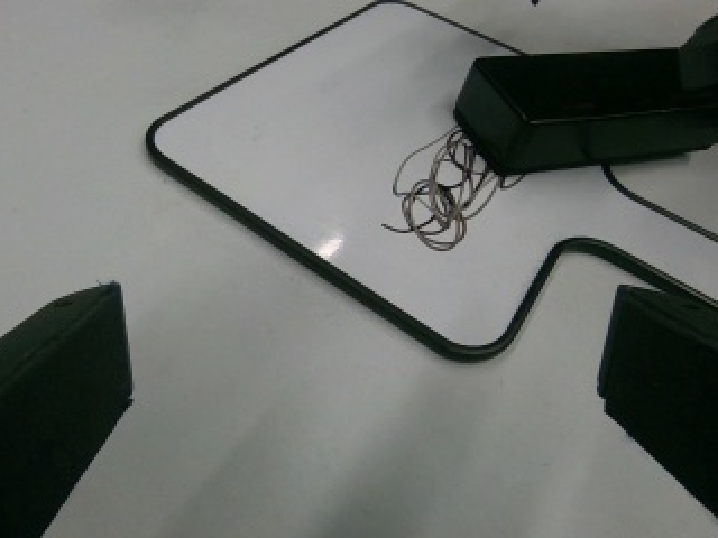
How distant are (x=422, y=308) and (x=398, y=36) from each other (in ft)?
0.597

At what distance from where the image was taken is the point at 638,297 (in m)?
0.080

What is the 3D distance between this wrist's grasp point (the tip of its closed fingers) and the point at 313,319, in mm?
47

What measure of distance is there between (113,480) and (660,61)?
0.280 meters

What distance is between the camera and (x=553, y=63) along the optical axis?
0.221 metres

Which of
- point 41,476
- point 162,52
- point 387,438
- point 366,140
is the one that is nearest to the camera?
point 41,476

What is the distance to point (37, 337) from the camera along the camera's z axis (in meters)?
0.064

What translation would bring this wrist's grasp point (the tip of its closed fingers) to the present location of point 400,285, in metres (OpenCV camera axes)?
(0.013, -0.002, 0.055)

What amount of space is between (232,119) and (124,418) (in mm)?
133

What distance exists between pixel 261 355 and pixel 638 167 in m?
0.199

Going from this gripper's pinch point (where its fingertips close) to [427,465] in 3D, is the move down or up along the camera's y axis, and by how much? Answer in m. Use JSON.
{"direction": "down", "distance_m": 0.047}

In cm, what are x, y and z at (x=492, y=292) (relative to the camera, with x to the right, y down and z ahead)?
(4.6, 0.8, 17.5)

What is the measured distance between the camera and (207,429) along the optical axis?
131 millimetres

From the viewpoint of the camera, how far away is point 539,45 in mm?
303

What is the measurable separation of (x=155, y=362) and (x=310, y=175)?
0.094 metres

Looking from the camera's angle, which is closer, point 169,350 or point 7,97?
point 169,350

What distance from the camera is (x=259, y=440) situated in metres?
0.132

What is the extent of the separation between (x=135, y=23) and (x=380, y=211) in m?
0.176

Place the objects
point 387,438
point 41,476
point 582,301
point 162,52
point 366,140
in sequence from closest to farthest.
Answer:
point 41,476, point 387,438, point 582,301, point 366,140, point 162,52

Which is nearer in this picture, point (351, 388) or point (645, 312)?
point (645, 312)

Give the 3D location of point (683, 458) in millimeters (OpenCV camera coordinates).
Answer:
(48, 28, 75)

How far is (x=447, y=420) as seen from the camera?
0.146 metres

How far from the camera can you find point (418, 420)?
0.472 feet

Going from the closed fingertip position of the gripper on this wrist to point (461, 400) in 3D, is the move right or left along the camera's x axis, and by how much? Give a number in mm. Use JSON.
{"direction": "right", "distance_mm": 30}

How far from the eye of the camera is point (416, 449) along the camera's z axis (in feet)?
0.455

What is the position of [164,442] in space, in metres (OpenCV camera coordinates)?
(-0.052, 0.047, 0.127)
